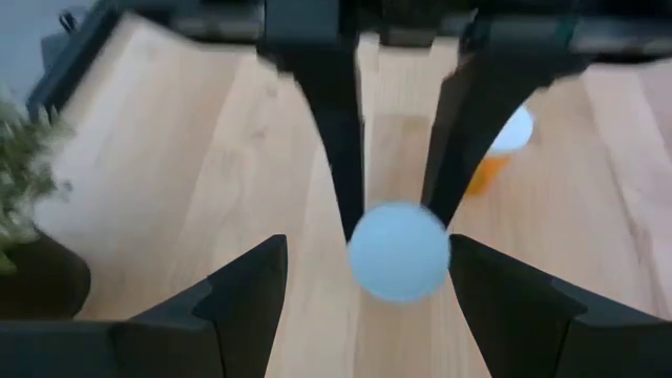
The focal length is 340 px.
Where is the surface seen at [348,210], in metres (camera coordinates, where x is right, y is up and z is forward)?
(0.003, -0.007, 0.121)

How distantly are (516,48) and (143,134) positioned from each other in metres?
0.311

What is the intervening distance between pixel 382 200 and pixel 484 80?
0.555 ft

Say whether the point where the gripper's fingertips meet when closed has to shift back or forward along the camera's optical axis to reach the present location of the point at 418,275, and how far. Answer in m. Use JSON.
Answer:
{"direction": "back", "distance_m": 0.019}

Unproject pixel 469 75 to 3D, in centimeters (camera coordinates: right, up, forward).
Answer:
(3.9, 3.5, 10.1)

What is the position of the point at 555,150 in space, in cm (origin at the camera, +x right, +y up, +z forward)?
(17.7, 3.4, 27.4)

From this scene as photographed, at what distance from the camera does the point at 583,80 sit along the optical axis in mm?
308

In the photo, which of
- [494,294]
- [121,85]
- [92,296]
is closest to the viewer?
[494,294]

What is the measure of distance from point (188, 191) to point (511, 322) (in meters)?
0.258

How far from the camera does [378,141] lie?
0.288m

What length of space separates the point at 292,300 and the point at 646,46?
213 millimetres

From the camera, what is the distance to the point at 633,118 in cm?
28.5

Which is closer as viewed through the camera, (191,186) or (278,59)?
(278,59)

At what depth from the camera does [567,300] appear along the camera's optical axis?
63 mm

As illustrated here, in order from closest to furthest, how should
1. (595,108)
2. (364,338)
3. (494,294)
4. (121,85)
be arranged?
(494,294), (364,338), (595,108), (121,85)

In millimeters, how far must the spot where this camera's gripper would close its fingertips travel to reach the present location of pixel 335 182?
26

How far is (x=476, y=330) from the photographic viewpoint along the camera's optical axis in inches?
3.54

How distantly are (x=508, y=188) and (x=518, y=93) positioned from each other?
0.182 meters

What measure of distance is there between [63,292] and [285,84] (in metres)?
0.237

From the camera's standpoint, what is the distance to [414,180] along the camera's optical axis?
26.8 centimetres

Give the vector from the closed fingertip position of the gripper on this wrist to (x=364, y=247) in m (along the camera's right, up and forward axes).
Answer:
(-0.003, 0.004, -0.018)

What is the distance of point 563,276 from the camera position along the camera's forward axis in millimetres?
227

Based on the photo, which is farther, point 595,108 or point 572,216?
point 595,108

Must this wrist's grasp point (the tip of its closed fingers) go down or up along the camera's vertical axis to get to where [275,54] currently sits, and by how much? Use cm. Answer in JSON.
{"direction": "up", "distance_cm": 5.8}

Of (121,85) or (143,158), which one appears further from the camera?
(121,85)

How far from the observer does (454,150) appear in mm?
109

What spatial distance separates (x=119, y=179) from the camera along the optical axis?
284 mm
